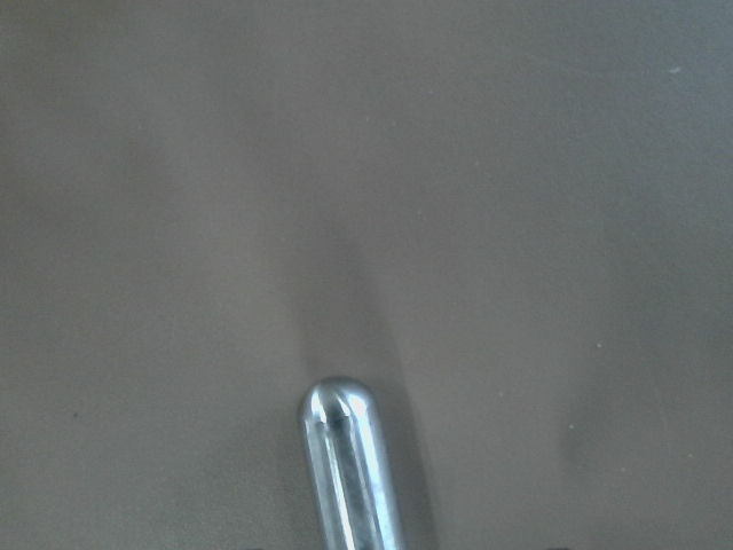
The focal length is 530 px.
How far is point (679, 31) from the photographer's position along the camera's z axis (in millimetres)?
157

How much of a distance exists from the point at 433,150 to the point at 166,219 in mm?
85

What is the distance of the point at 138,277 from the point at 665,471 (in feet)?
0.580

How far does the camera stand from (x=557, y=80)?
0.521ft

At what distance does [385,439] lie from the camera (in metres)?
0.159

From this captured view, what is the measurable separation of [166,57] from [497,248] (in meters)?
0.116

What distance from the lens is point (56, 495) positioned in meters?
0.173

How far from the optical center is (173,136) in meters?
0.163

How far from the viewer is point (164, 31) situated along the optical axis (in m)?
0.161

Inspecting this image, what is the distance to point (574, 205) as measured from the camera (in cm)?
16.1

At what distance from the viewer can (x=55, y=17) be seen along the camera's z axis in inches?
6.34

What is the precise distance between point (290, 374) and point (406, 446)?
0.142 ft

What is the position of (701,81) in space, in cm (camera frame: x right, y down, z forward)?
(9.9, -5.8, 15.8)

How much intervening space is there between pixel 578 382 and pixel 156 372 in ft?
0.435

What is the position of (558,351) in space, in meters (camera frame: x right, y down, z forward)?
(0.059, 0.023, 0.165)

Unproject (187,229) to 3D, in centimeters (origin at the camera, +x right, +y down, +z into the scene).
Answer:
(-5.6, -1.5, 16.5)

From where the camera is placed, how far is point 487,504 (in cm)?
17.0
